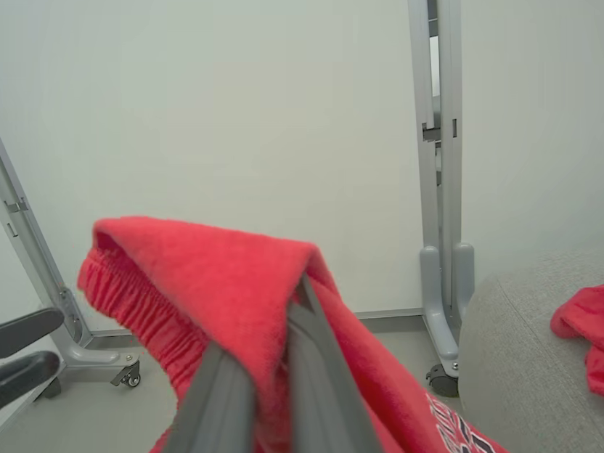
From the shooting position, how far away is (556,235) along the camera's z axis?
770 mm

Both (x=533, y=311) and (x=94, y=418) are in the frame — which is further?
(x=94, y=418)

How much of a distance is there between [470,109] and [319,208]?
1.116 feet

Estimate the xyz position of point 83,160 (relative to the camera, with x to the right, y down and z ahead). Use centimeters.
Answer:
(-51.5, -15.7, 78.5)

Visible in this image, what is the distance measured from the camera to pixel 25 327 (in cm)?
15.4

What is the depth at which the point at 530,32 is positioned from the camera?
0.647 m

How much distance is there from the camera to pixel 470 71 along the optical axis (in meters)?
0.677

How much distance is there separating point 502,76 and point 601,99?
0.577 ft

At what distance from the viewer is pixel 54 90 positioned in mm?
729

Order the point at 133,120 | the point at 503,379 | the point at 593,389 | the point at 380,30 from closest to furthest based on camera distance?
the point at 593,389
the point at 503,379
the point at 380,30
the point at 133,120

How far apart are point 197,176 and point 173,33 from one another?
0.293 m

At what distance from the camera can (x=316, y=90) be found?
2.324 ft

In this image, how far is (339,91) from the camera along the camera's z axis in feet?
2.320

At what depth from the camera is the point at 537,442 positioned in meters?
0.326

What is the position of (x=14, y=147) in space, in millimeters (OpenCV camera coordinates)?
(-698, -193, 782)

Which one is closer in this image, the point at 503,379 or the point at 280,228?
the point at 503,379

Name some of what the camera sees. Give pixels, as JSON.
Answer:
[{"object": "cloth", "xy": [202, 274]}]

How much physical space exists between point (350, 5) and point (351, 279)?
0.558 m
